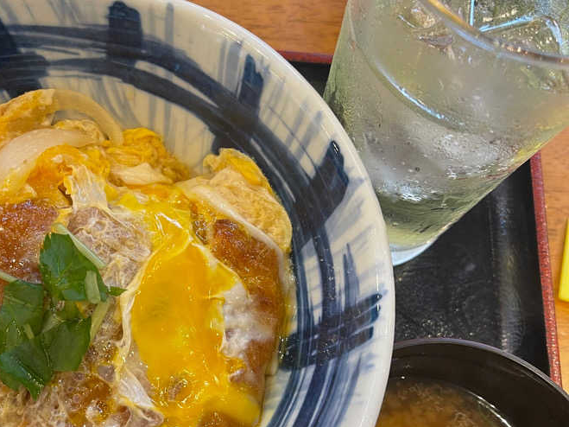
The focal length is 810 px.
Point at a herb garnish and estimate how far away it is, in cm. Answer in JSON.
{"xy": [52, 313], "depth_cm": 21.2}
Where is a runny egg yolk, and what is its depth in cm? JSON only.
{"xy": [186, 338], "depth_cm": 21.7}
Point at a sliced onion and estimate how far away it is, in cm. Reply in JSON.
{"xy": [28, 154], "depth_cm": 23.6}
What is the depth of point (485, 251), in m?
0.28
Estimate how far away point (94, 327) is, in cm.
21.5
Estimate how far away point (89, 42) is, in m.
0.23
